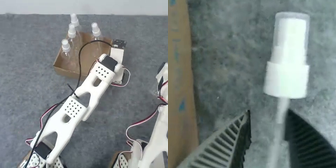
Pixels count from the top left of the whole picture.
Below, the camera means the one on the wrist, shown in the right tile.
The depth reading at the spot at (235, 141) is 11 centimetres.
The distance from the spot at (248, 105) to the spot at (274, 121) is 2 centimetres.
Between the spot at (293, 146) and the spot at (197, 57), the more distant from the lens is the spot at (197, 57).
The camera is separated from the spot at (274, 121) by 14 centimetres.
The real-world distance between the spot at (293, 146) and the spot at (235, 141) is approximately 3 centimetres.
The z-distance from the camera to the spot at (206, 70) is 14 centimetres.
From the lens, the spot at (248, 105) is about 14 centimetres away.
